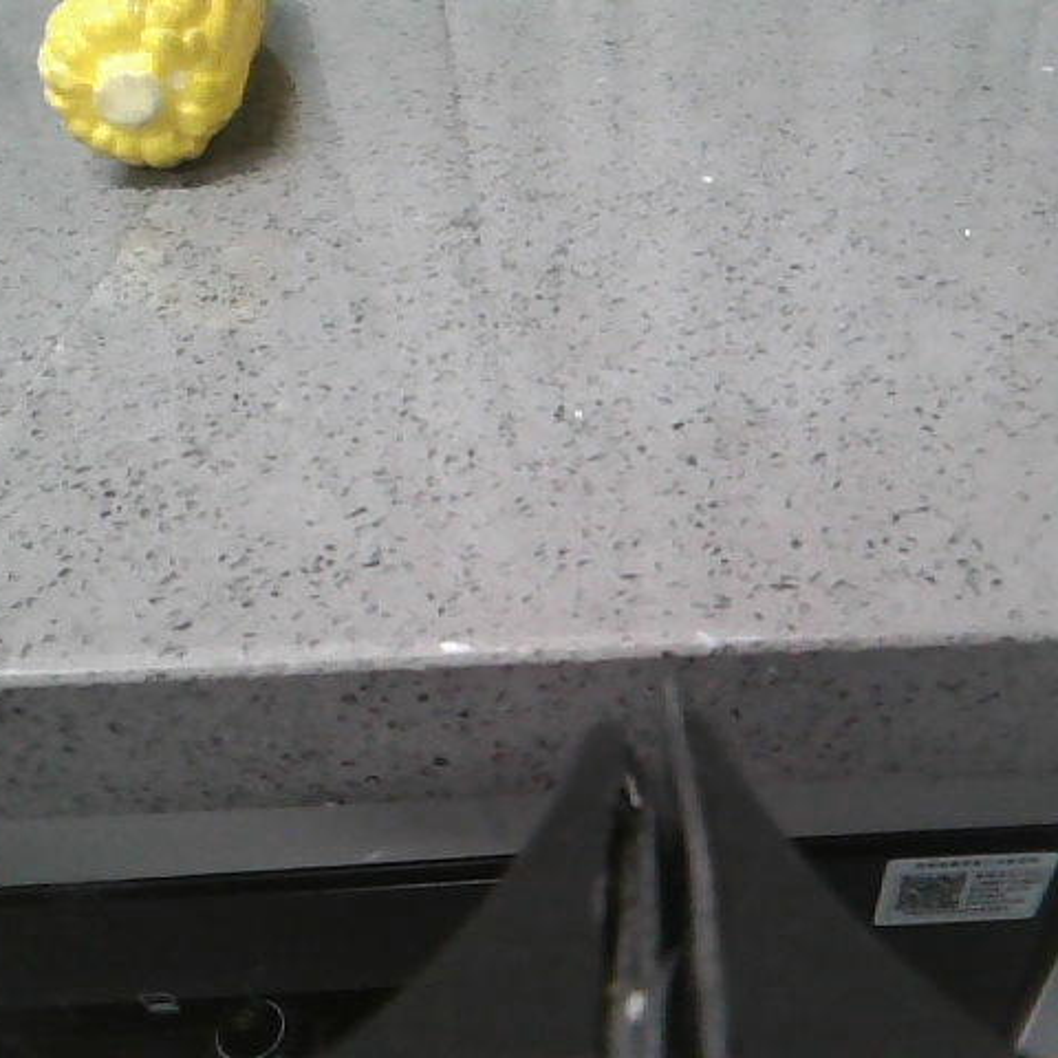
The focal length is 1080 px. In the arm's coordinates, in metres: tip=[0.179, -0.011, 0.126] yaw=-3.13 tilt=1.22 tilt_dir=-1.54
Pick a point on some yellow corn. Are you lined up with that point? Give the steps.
Yellow corn: pixel (144, 76)
Where the gripper would land, going straight down: (671, 926)
Gap right in the image ≈ -0.125 m
Gap up in the image ≈ 0.212 m
Image right, in the arm's axes = (cos(yaw), sin(yaw)) = (cos(-3.13), sin(-3.13)) = (-1.000, -0.012)
Image up, in the arm's axes = (-sin(yaw), cos(yaw)) = (0.012, -1.000)
Move = gap right × image right + gap up × image up = -0.125 × (-1.000, -0.012) + 0.212 × (0.012, -1.000) = (0.128, -0.210) m
Goal = tip + move = (0.179, -0.011) + (0.128, -0.210) = (0.307, -0.221) m
Distance to move = √(0.128² + (-0.210)²) = 0.246 m
Lined up (within 0.02 m)? 0.246 ≥ 0.02, so no
